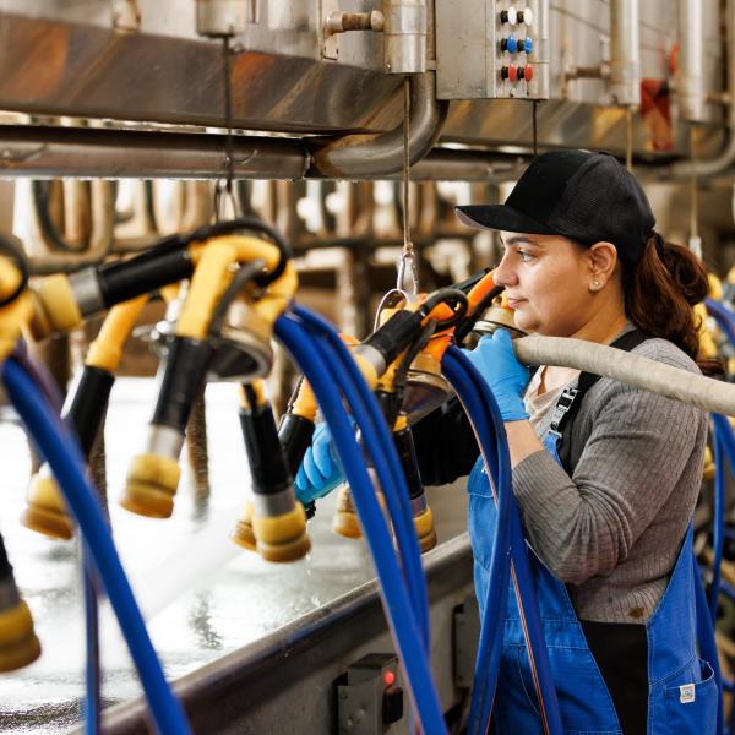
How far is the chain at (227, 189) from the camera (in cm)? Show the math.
Edges: (226, 36), (226, 219)
True size ≈ 18.4 cm
Apparent size = 219 - 36 = 183 px
Focal length ≈ 1910 px
Depth = focal length * true size / apparent size = 1910 * 18.4 / 183 = 192.0 cm
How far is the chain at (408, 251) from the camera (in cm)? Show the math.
Edges: (408, 79), (407, 297)
True size ≈ 25.9 cm
Apparent size = sqrt((408 - 407)^2 + (297 - 79)^2) = 218 px
Depth = focal length * true size / apparent size = 1910 * 25.9 / 218 = 226.9 cm
